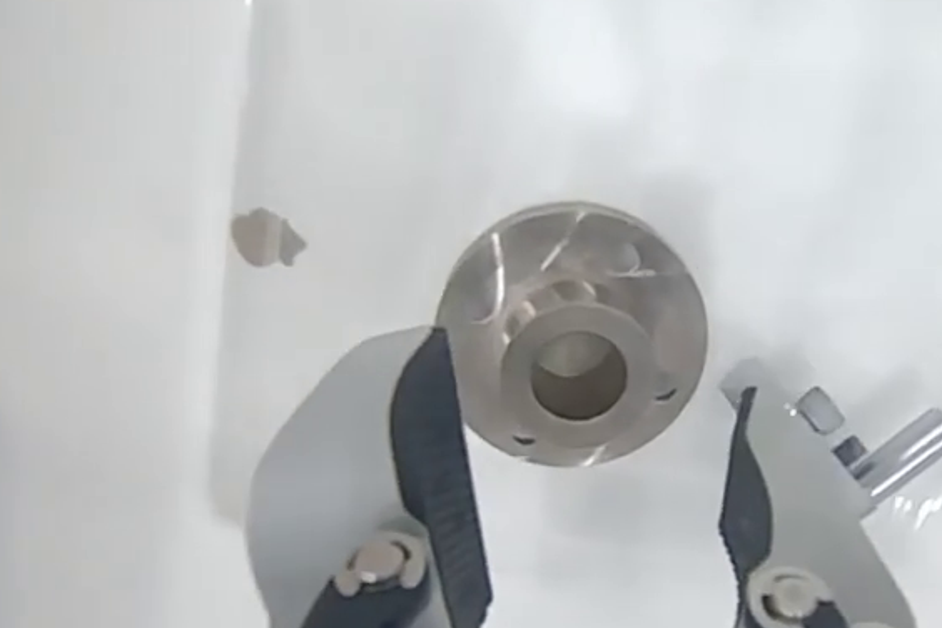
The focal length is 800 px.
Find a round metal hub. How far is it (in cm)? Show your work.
Location: (573, 319)
Endpoints: (542, 207), (610, 459)
Size in pixels = sqrt((610 - 542)**2 + (459 - 207)**2) = 261 px
True size ~ 5.1 cm
Distance from the camera = focal length * true size / size in pixels = 800 * 5.1 / 261 = 15.6 cm
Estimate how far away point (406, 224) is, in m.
0.159
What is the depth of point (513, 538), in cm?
19.2
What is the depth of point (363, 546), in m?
0.096
